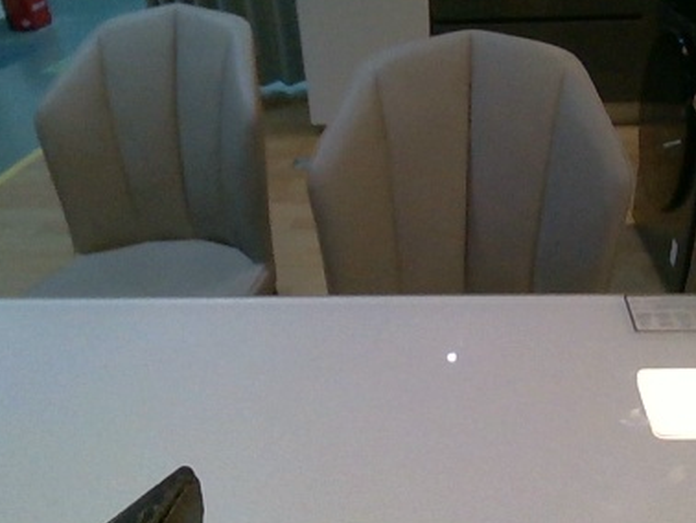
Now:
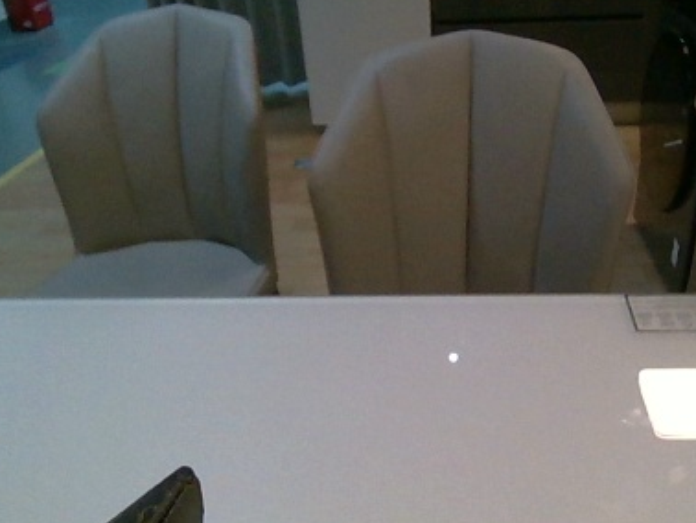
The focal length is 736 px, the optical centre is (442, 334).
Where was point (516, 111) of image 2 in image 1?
[515, 111]
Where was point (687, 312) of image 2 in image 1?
[686, 312]
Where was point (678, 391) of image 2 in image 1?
[677, 391]
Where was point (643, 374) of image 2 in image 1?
[642, 374]
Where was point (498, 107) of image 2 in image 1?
[497, 107]
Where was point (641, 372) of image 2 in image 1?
[640, 373]
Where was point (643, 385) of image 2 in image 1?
[642, 386]
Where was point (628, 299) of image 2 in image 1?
[627, 299]
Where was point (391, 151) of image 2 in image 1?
[390, 151]
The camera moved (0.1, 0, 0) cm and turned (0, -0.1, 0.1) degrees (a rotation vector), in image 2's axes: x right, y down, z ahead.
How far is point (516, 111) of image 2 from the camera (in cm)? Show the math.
Match in image 1: (515, 111)
Lens distortion: small
Without the rotation = (515, 111) rotated by (0, 0.1, -0.1) degrees = (516, 111)
Parallax in x = 516 − 516 = 0 px, too small to triangulate
Depth by eye ≈ 100.2 cm
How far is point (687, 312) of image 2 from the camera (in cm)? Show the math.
Match in image 1: (686, 312)
Lens distortion: small
Without the rotation = (686, 312) rotated by (0, 0.1, -0.1) degrees = (687, 312)
Parallax in x = 687 − 687 = 0 px, too small to triangulate
Depth by eye ≈ 83.8 cm
